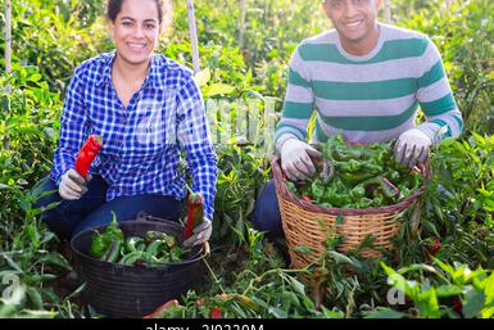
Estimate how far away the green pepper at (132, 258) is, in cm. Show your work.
Edge pixels: (118, 262), (145, 259)
Real size ~ 8.7 cm
Apparent size = sqrt((145 - 118)**2 + (262 - 259)**2) = 27 px
Focal length ~ 710 px
Distance from the camera = focal length * real size / apparent size = 710 * 8.7 / 27 = 228.8 cm
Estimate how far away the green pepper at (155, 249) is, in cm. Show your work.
Edge pixels: (148, 254), (163, 241)
Real size ~ 6.5 cm
Apparent size = sqrt((163 - 148)**2 + (254 - 241)**2) = 20 px
Distance from the camera = focal length * real size / apparent size = 710 * 6.5 / 20 = 230.8 cm
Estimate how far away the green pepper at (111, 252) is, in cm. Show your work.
Edge pixels: (117, 241), (108, 262)
Real size ~ 7.5 cm
Apparent size = sqrt((117 - 108)**2 + (262 - 241)**2) = 23 px
Distance from the camera = focal length * real size / apparent size = 710 * 7.5 / 23 = 231.5 cm
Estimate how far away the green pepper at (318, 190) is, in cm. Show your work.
Edge pixels: (317, 179), (317, 201)
Real size ~ 7.7 cm
Apparent size = 201 - 179 = 22 px
Distance from the camera = focal length * real size / apparent size = 710 * 7.7 / 22 = 248.5 cm
